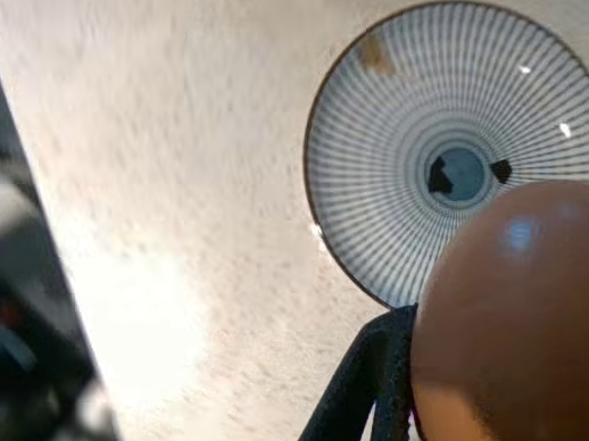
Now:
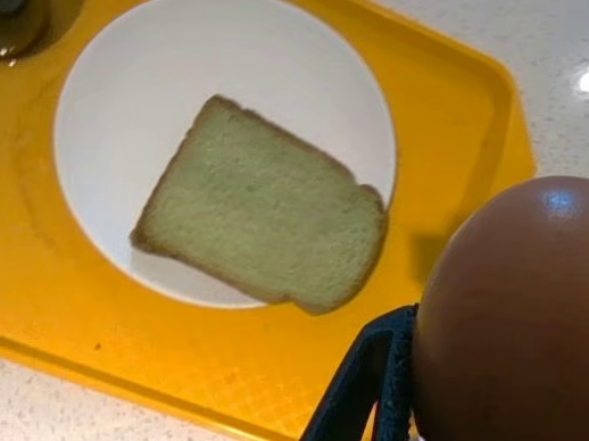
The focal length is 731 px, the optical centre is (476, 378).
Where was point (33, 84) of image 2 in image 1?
out of view
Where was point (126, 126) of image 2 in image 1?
out of view
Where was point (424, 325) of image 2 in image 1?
on the gripper
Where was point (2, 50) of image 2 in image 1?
out of view
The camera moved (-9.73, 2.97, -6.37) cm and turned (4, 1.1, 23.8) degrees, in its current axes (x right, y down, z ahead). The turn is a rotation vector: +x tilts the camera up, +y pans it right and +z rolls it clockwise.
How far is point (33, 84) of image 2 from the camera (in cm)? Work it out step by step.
In image 1: out of view, so can't triangulate
Depth by eye ≈ 44.1 cm
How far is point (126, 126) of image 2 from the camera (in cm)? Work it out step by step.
In image 1: out of view, so can't triangulate
Depth by eye ≈ 44.1 cm
